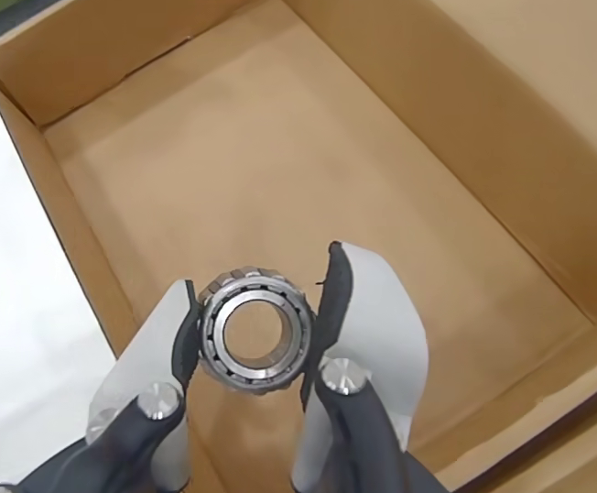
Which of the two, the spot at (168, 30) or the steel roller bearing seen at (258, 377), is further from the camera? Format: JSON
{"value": "spot at (168, 30)"}
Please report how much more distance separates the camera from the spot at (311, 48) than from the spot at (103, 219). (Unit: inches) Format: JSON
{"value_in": 1.6}
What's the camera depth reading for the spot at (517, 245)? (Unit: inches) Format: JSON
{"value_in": 9.6}
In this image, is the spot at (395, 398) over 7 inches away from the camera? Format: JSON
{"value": false}
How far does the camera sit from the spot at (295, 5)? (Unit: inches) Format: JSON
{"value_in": 12.3}
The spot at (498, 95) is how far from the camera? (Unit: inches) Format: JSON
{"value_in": 8.7}
